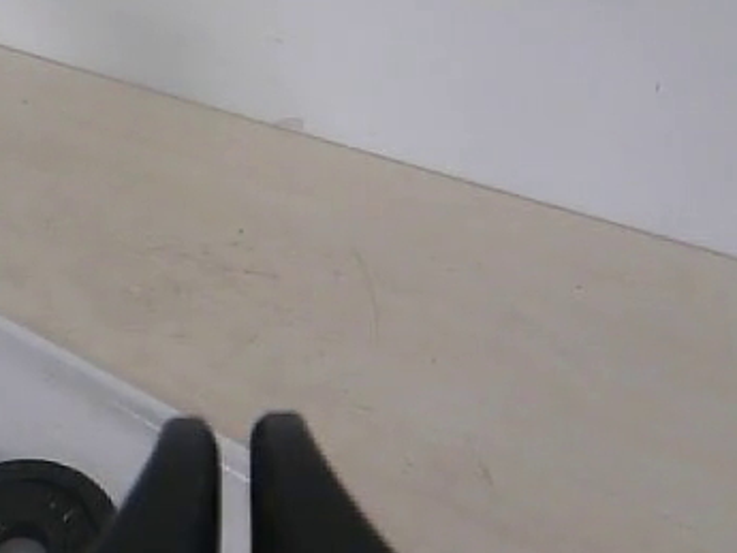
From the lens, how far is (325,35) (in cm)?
65.1

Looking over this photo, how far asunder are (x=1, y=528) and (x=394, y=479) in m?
0.183

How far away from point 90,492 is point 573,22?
358mm

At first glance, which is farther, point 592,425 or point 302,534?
point 592,425

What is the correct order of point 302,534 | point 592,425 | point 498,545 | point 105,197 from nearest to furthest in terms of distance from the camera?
point 302,534 < point 498,545 < point 592,425 < point 105,197

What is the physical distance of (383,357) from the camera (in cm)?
57.2

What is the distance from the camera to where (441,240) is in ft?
2.133

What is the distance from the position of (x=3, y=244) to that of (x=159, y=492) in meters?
0.536

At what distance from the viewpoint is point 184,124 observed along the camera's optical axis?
27.67 inches

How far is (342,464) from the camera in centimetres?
51.8

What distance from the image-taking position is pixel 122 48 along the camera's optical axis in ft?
2.334

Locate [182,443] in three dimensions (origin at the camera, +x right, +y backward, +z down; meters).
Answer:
(-0.019, -0.109, 0.017)

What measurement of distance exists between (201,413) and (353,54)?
25.4 centimetres

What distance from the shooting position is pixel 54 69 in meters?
0.732

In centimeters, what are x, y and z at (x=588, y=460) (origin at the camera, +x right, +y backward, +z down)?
(10.6, -54.2, 8.9)

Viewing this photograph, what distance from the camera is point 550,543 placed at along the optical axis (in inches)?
19.83

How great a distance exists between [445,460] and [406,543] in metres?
0.052

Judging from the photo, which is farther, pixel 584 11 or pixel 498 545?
pixel 584 11

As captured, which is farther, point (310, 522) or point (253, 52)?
point (253, 52)

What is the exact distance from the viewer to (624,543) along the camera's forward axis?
510 millimetres

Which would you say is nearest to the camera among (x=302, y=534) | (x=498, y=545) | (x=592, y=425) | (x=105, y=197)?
(x=302, y=534)

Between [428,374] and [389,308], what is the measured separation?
50 millimetres

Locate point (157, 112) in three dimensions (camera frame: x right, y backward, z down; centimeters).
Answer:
(-14.5, -71.1, -11.3)
